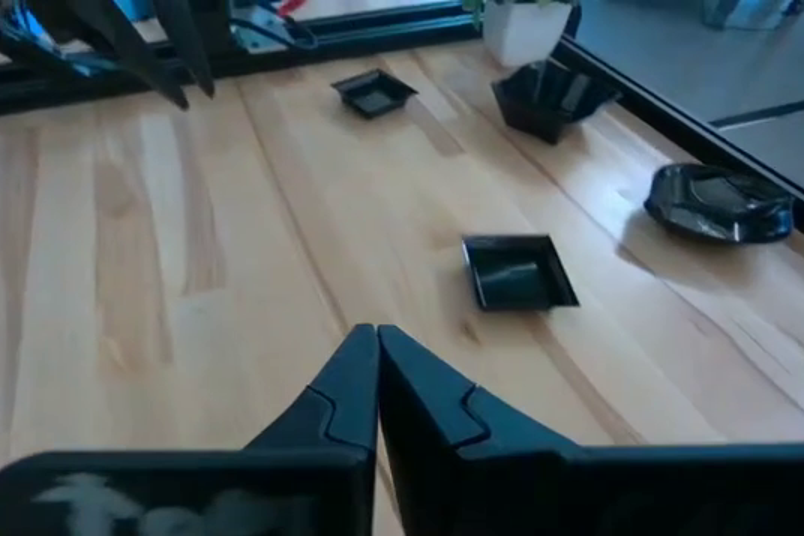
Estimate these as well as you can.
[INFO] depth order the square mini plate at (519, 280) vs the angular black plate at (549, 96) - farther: angular black plate
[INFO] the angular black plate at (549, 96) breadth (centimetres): 7.9
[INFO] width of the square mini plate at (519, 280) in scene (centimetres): 5.9
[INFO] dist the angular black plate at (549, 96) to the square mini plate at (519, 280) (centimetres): 22.5
